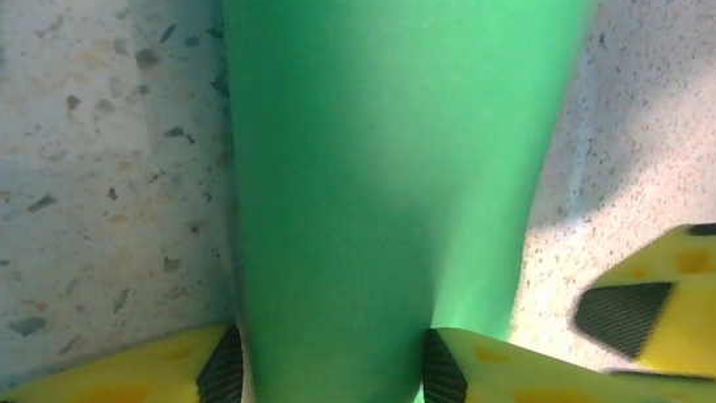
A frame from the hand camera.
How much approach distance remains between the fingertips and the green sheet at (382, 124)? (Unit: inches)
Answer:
0.5
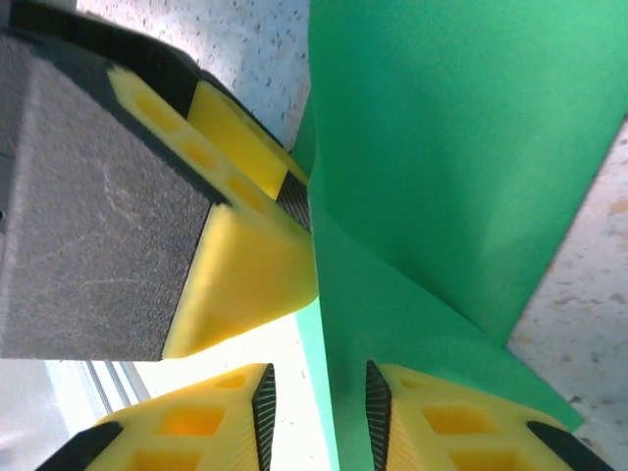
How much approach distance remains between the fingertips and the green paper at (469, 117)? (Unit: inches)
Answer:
1.5
